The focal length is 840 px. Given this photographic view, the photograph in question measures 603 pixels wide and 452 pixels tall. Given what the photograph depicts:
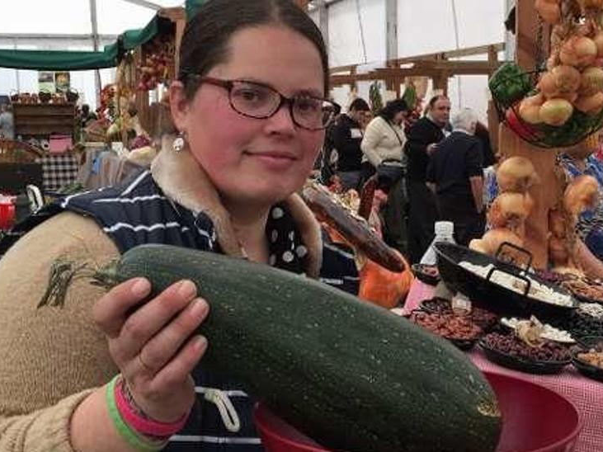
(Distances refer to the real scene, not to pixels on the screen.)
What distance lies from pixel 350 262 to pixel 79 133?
15.5 metres

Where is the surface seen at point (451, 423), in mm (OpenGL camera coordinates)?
(182, -240, -1008)

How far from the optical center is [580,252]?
11.6ft

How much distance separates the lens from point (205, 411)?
1.24 m

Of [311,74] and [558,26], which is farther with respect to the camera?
[558,26]

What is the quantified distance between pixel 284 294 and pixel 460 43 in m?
15.3

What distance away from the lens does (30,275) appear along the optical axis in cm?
109

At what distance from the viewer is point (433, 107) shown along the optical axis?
8.71 metres

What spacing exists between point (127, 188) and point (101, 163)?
247 inches

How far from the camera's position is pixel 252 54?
1275 millimetres

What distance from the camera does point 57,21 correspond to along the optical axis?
27.6 m

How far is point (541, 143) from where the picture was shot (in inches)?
130

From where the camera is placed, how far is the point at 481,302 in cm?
248

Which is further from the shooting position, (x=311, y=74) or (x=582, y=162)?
(x=582, y=162)

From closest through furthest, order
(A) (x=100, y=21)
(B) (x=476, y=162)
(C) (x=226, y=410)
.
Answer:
(C) (x=226, y=410), (B) (x=476, y=162), (A) (x=100, y=21)

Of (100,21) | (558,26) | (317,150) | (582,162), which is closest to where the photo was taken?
(317,150)

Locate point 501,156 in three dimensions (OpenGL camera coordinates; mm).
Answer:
(860, 300, -3556)

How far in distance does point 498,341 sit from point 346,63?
2079 centimetres

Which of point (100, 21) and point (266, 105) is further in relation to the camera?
point (100, 21)

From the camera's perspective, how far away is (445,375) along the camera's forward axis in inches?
41.2

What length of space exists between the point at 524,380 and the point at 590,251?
2708mm

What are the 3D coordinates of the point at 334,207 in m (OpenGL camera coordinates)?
(0.10, 0.06, -2.60)

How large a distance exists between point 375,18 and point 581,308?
1817 cm
